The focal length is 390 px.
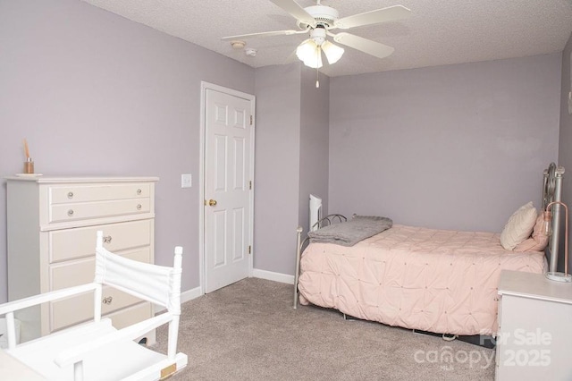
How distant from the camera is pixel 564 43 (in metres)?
3.54

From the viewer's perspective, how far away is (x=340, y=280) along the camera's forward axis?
3.35 m

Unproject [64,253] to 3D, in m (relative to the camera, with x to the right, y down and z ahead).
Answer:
(-1.30, 0.37, 2.29)

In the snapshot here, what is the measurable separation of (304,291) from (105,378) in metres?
2.27

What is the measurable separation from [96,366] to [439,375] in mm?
2030

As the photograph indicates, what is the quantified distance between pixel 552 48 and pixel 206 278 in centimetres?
406

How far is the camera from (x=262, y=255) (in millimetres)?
4637

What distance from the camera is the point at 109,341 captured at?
4.08 ft

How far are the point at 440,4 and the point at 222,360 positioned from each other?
9.47 ft

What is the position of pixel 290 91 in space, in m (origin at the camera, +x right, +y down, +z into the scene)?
(0.05, -1.11, 4.39)

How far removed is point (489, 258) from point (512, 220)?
609 millimetres

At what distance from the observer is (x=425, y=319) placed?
3.00 m

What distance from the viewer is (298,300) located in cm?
378

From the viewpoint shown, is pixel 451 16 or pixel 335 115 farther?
pixel 335 115

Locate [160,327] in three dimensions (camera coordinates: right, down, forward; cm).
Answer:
(-102, 111, 316)

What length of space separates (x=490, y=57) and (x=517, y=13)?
1.24 m

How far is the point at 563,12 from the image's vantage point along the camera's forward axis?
2834 mm

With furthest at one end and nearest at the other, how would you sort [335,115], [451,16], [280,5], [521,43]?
[335,115]
[521,43]
[451,16]
[280,5]

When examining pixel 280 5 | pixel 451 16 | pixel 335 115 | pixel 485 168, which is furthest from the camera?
pixel 335 115

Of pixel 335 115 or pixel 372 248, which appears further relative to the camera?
pixel 335 115

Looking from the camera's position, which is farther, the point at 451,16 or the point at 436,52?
the point at 436,52

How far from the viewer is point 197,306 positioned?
3.65 meters

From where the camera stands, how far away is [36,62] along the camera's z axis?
2543mm
